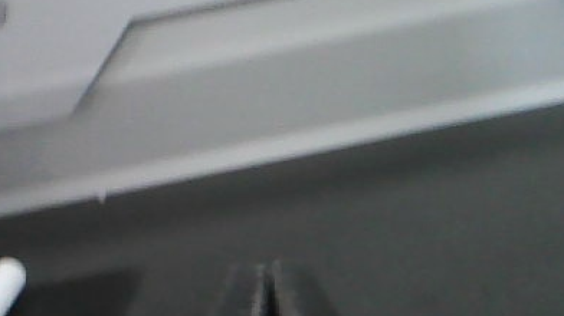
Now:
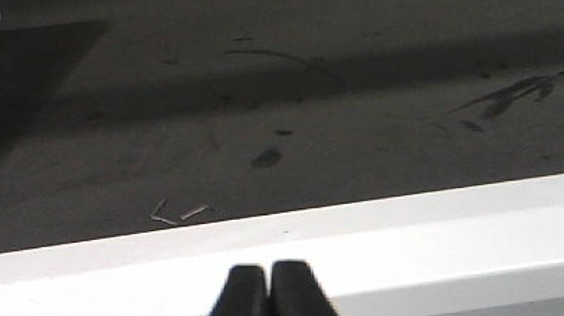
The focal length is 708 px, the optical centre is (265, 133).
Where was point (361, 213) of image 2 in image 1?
out of view
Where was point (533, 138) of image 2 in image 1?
out of view
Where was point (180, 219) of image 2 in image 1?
out of view
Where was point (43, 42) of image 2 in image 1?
[71, 310]
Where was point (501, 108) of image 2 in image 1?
out of view
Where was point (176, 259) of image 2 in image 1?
out of view
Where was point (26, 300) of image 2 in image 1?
out of view
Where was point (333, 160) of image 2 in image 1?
out of view
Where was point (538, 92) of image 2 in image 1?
out of view
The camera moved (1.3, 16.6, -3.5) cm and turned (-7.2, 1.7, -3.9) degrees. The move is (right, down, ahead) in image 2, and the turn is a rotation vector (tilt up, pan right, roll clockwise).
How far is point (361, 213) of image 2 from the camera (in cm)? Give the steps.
In image 1: out of view, so can't triangulate
Depth ≈ 34.6 cm
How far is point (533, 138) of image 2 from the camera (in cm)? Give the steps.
In image 1: out of view, so can't triangulate
Depth ≈ 43.7 cm
